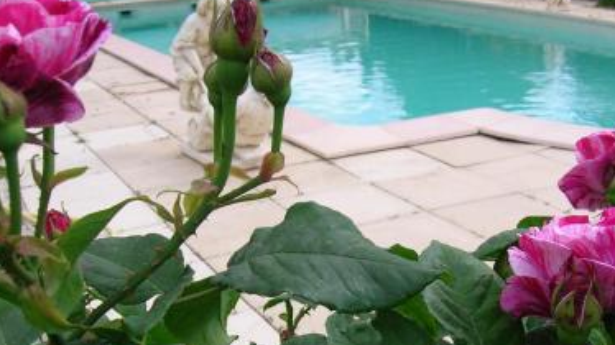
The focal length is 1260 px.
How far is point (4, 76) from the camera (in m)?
0.440
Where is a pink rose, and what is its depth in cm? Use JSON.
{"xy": [607, 260], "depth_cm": 49.9}
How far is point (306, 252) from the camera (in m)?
0.487
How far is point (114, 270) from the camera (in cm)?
53.5
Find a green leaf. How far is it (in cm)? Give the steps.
Location: (324, 263)
Edge pixels: (237, 252), (431, 280)
Span in pixels = √((431 - 237)² + (280 - 252)²) = 196 px
True span ≈ 7.5 cm
Depth = focal length × true span / span in pixels = 1260 × 7.5 / 196 = 48.2 cm
